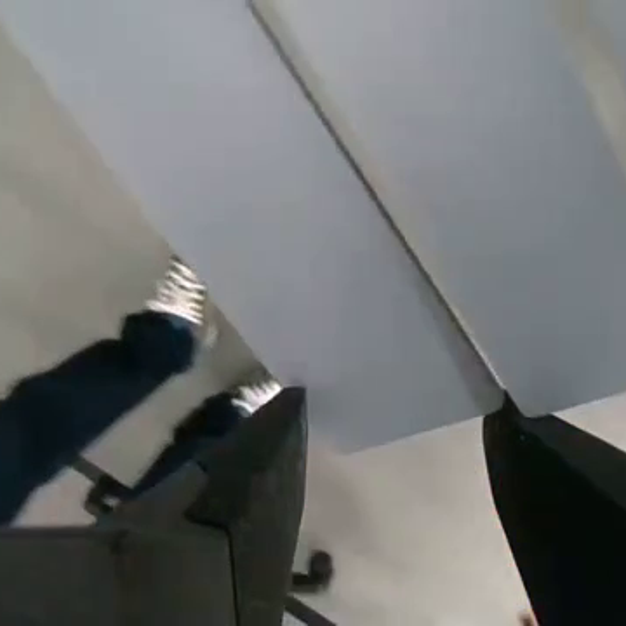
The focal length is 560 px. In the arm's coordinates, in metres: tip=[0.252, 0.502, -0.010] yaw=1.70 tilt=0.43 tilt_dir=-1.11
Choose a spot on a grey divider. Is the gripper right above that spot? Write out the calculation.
Grey divider: at (437, 77)
Where the gripper would land: (399, 407)
Error right in the image ~ 0.003 m
Error up in the image ~ 0.060 m
Image right, in the arm's axes = (cos(yaw), sin(yaw)) = (cos(1.70), sin(1.70)) = (-0.129, 0.992)
Image up, in the arm's axes = (-sin(yaw), cos(yaw)) = (-0.992, -0.129)
Move = error right * image right + error up * image up = 0.003 * (-0.129, 0.992) + 0.060 * (-0.992, -0.129) = (-0.060, -0.005) m
New position = tip + move = (0.252, 0.502) + (-0.060, -0.005) = (0.192, 0.497) m
Distance to move = sqrt((-0.060)**2 + (-0.005)**2) = 0.060 m
Lined up (within 0.02 m)? 0.060 >= 0.02, so no
